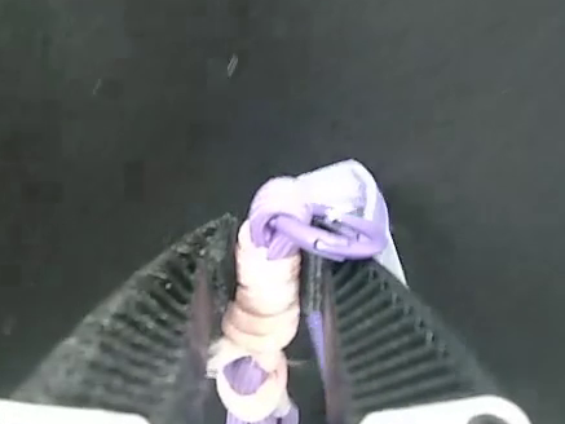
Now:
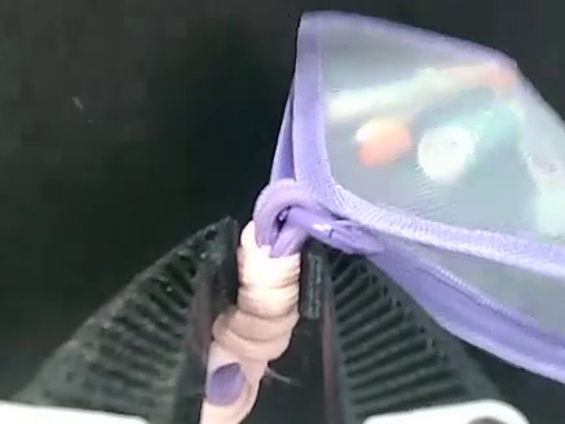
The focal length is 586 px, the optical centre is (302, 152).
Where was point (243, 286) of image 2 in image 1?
moved
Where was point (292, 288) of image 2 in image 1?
moved
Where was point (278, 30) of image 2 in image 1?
hidden
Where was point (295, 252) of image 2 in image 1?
moved
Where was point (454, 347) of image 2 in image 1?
on the gripper
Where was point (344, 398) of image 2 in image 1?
on the gripper
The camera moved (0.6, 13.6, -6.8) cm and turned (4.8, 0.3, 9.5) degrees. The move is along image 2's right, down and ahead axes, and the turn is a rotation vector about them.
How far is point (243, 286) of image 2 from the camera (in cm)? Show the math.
Same point in image 1: it moved, so can't triangulate
Depth by eye: about 12.8 cm
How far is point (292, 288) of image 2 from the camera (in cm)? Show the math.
Same point in image 1: it moved, so can't triangulate
Depth by eye: about 12.7 cm
